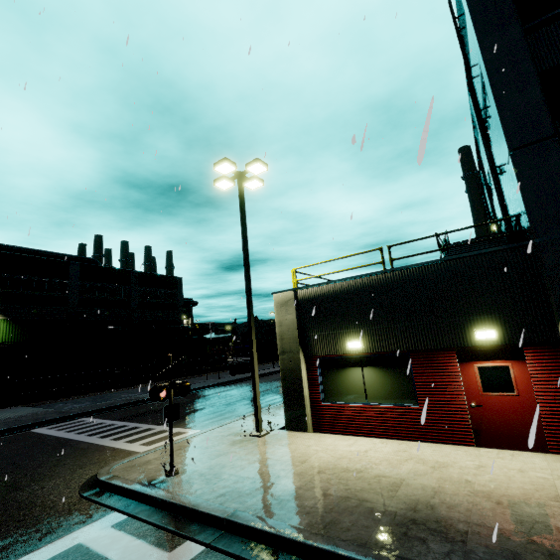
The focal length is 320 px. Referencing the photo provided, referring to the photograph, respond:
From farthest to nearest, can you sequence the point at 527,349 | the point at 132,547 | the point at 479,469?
the point at 527,349 > the point at 479,469 > the point at 132,547

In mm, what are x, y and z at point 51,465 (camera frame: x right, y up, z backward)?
(-7667, -6195, -10546)

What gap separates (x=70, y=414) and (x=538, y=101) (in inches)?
983

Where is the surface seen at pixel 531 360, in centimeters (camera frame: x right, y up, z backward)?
(616, -199, -803)

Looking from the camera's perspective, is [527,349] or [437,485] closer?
[437,485]

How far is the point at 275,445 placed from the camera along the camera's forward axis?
32.2 ft

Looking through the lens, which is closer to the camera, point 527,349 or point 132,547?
point 132,547

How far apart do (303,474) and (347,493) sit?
54.7 inches

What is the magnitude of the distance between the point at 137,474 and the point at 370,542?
6.31 metres

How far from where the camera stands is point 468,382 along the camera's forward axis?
28.9 feet

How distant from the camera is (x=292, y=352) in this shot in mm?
11523

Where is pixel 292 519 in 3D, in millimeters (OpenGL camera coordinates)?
(205, -4191, -5663)

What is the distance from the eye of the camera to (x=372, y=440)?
31.3 ft

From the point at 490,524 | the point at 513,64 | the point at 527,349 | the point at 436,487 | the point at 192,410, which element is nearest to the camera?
the point at 490,524

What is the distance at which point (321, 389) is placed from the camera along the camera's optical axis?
11048 millimetres

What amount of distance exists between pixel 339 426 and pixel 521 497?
210 inches

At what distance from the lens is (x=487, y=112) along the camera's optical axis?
1454 centimetres

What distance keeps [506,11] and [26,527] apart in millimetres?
17392

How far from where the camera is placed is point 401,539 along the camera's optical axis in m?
4.90

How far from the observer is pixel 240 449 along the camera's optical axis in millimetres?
9713

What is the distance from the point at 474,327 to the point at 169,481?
8760mm

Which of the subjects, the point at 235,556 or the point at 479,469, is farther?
the point at 479,469

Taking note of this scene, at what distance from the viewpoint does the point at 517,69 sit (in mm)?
8622
